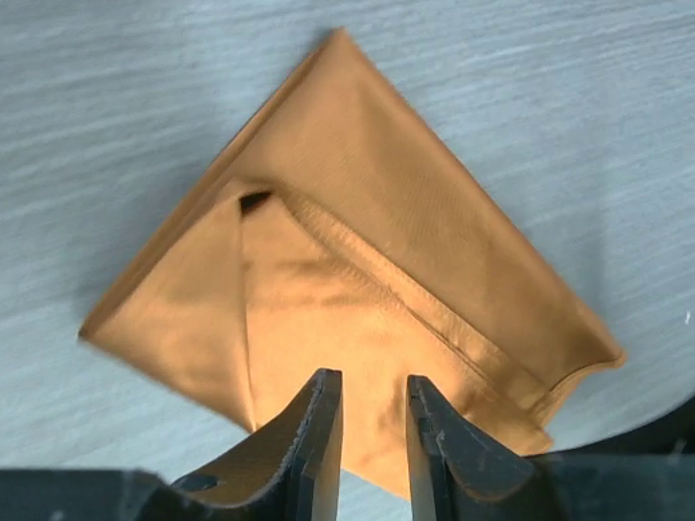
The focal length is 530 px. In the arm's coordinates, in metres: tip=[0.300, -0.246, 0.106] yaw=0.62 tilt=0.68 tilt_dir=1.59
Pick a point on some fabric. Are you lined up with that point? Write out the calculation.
Fabric: pixel (334, 244)
Going straight down, the gripper lands at: (283, 294)
Error right in the image ≈ 0.023 m
Error up in the image ≈ 0.020 m
Image right, in the arm's axes = (cos(yaw), sin(yaw)) = (cos(0.62), sin(0.62)) = (0.814, 0.581)
Image up, in the arm's axes = (-sin(yaw), cos(yaw)) = (-0.581, 0.814)
Move = error right · image right + error up · image up = 0.023 · (0.814, 0.581) + 0.020 · (-0.581, 0.814) = (0.007, 0.030) m
Target = tip + move = (0.300, -0.246) + (0.007, 0.030) = (0.307, -0.216) m
Length of the move = √(0.007² + 0.030²) = 0.031 m
Lined up (within 0.02 m)? 0.031 ≥ 0.02, so no
